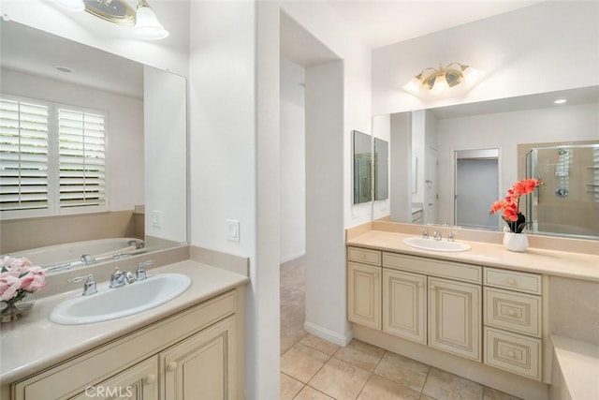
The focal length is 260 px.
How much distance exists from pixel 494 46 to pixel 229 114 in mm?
2227

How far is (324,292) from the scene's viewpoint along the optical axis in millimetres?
2383

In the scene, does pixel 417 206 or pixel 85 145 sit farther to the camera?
pixel 417 206

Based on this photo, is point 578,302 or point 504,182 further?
point 504,182

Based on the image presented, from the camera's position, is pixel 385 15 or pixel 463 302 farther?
pixel 385 15

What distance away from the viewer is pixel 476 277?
5.70ft

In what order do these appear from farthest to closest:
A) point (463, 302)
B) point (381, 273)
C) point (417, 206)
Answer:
1. point (417, 206)
2. point (381, 273)
3. point (463, 302)

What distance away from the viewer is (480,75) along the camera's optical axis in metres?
2.15

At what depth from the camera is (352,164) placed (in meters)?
2.34

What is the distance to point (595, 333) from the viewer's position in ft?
4.75

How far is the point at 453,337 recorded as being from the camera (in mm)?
1835

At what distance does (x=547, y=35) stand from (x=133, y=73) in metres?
2.89

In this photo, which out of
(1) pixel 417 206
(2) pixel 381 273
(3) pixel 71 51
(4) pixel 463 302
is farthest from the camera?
(1) pixel 417 206

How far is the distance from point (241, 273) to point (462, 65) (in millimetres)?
2463

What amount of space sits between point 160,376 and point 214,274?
1.67 ft

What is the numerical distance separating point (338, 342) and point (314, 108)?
82.4 inches

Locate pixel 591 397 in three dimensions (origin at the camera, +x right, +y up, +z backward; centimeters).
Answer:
(125, -84, -110)

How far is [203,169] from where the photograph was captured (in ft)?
5.41

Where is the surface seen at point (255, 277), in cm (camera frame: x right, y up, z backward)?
(-24, -42, -142)

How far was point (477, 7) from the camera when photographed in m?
2.01

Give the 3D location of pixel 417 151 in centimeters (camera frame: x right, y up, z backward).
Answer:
(114, 47, -250)

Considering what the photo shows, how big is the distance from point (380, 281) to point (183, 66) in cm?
214

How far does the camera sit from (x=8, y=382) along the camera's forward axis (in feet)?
2.36
